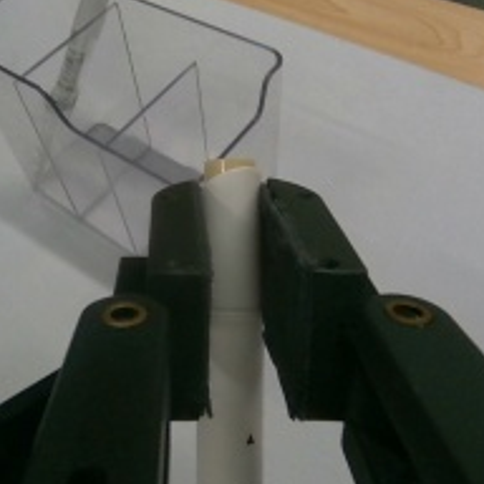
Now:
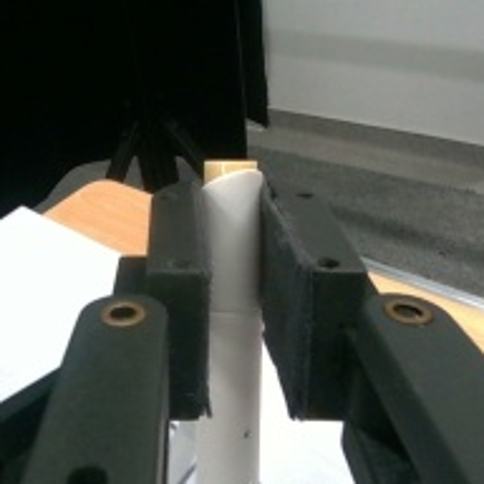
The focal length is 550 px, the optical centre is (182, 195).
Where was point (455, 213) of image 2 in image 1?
out of view
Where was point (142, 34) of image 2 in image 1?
out of view
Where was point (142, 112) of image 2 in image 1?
out of view
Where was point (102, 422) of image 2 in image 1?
on the gripper
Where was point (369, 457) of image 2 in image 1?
on the gripper
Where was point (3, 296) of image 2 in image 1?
out of view
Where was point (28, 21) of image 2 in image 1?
out of view
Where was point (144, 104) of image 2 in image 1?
out of view
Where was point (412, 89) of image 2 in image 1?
out of view
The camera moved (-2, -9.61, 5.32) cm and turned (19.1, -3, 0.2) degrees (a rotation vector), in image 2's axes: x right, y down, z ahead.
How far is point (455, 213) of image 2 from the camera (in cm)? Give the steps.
Same point in image 1: out of view, so can't triangulate
Estimated depth ≈ 138.9 cm
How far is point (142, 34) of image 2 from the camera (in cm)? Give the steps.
Same point in image 1: out of view, so can't triangulate
Estimated depth ≈ 125.2 cm
